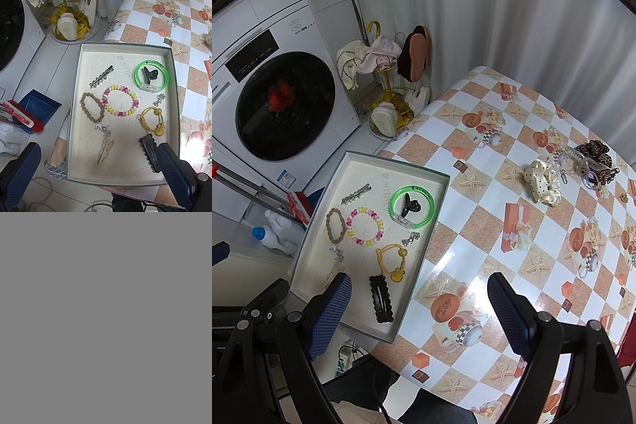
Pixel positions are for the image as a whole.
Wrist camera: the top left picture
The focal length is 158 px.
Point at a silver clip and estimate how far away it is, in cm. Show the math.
Position in the image: (101, 79)
Edges: (90, 87), (113, 68)
Apparent span = sqrt((113 - 90)^2 + (87 - 68)^2) = 30 px
Actual span ≈ 6.7 cm
Distance = focal length * actual span / apparent span = 158 * 6.7 / 30 = 35.3 cm
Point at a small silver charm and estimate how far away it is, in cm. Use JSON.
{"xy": [159, 100], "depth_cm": 32.1}
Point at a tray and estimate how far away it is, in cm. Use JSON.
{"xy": [174, 90], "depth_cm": 30.6}
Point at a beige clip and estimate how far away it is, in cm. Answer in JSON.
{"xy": [105, 151], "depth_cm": 30.1}
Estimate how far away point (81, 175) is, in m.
0.291
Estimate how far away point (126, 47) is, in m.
0.344
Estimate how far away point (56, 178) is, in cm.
82.1
